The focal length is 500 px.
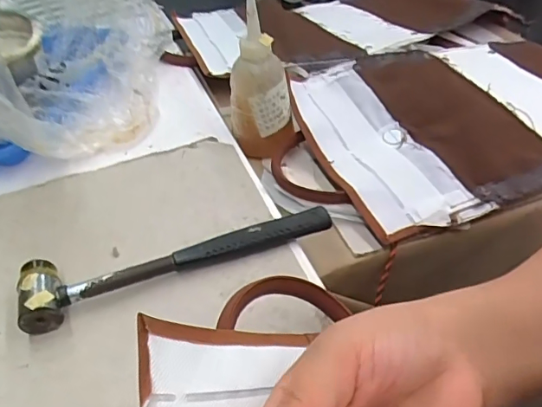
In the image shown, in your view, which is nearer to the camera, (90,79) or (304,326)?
(304,326)

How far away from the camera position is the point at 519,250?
1.597 ft

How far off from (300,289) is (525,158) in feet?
0.948

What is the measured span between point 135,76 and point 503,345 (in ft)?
1.650

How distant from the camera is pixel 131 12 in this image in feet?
2.360

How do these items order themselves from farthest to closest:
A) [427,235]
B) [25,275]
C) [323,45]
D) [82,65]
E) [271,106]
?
1. [323,45]
2. [82,65]
3. [271,106]
4. [427,235]
5. [25,275]

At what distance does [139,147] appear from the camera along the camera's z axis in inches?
20.86

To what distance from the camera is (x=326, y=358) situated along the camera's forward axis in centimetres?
20.3

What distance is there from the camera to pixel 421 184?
17.73 inches

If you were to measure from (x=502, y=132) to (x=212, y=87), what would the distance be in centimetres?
34.4

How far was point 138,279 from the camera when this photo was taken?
1.256 feet

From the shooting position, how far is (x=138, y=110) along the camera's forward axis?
21.63 inches

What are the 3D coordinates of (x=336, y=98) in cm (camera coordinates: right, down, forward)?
(7.2, -11.6, 55.1)

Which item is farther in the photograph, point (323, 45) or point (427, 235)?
point (323, 45)

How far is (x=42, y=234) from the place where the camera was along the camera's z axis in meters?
0.441

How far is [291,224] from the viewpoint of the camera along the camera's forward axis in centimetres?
40.3

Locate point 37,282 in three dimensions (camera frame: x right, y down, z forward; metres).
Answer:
(-0.171, 0.058, 0.367)

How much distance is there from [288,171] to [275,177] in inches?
0.59

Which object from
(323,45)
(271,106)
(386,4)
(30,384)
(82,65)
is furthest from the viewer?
(386,4)

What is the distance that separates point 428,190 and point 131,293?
267 mm

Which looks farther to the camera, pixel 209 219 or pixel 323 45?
pixel 323 45

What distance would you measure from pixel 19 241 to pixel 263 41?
11.21 inches

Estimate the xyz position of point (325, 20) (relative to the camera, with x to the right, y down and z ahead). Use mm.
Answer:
(88, -297, 811)
